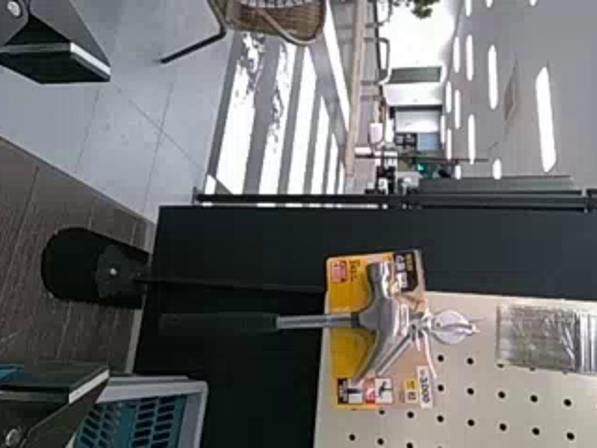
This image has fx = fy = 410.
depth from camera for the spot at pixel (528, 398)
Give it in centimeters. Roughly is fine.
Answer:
~40 centimeters
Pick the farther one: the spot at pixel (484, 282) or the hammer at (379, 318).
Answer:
the spot at pixel (484, 282)
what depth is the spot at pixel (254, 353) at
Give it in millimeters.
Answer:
~506 millimeters
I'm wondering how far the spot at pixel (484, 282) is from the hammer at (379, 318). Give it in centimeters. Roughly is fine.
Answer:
~20 centimeters
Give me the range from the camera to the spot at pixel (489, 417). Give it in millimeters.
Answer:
~404 millimeters
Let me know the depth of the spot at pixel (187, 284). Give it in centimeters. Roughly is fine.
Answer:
~54 centimeters
